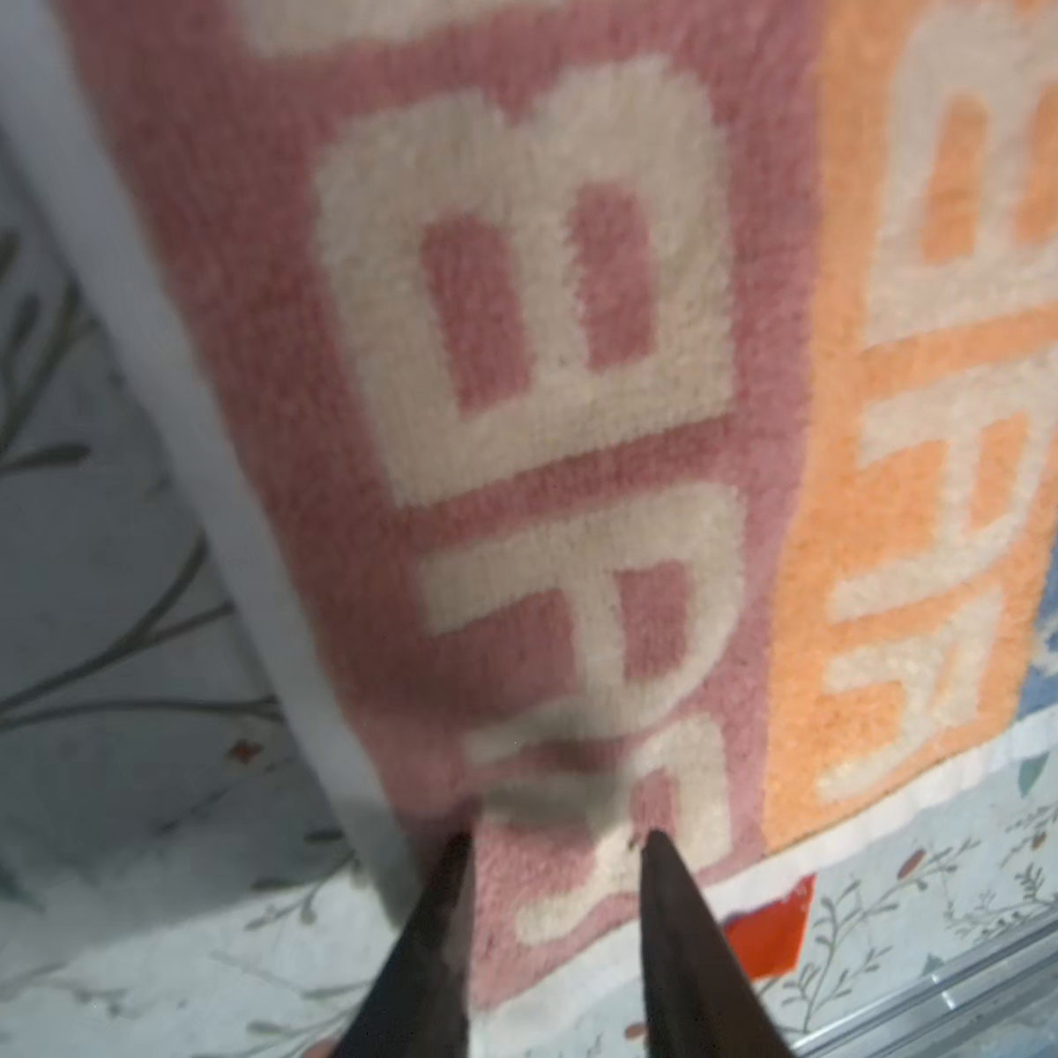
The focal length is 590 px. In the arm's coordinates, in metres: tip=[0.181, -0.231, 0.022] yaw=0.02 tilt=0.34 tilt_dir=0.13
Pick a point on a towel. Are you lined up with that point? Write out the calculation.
Towel: pixel (765, 391)
Spot straight below the gripper: (544, 850)
Error right in the image ~ 0.026 m
Error up in the image ~ 0.069 m
Image right, in the arm's axes = (cos(yaw), sin(yaw)) = (cos(0.02), sin(0.02)) = (1.000, 0.020)
Image up, in the arm's axes = (-sin(yaw), cos(yaw)) = (-0.020, 1.000)
Move = error right * image right + error up * image up = 0.026 * (1.000, 0.020) + 0.069 * (-0.020, 1.000) = (0.025, 0.070) m
Goal = tip + move = (0.181, -0.231) + (0.025, 0.070) = (0.206, -0.161) m
Length of the move = sqrt(0.025**2 + 0.070**2) = 0.074 m
Lined up (within 0.02 m)? 0.074 >= 0.02, so no
